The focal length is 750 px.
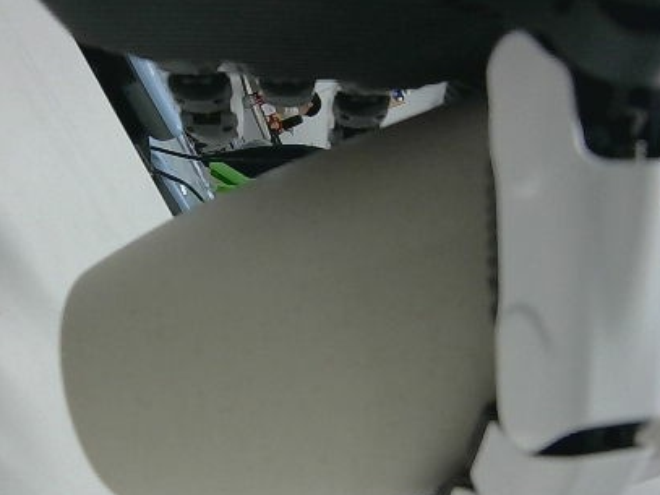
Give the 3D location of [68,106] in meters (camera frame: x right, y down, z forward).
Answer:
(-0.161, -0.087, 0.457)

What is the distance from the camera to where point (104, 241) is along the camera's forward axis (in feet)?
1.402

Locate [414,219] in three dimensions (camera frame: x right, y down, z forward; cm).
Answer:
(1.2, -0.4, 10.8)

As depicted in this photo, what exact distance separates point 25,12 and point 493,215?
16.44 inches

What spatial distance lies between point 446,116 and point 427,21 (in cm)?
3.2

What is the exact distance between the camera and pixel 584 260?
0.256 feet

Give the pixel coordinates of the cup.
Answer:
(299, 367)

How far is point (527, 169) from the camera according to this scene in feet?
0.262

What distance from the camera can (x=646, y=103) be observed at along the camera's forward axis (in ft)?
0.242

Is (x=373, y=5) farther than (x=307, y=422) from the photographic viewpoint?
No

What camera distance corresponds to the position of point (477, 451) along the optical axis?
0.104 meters

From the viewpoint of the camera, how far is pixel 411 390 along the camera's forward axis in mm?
109

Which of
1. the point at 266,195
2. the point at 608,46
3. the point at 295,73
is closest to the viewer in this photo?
the point at 608,46

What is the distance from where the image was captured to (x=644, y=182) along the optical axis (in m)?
0.075

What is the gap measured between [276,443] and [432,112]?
0.058 metres

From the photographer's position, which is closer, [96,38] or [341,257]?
[96,38]

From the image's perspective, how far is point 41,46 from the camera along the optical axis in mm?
448

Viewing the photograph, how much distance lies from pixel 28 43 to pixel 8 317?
0.209m
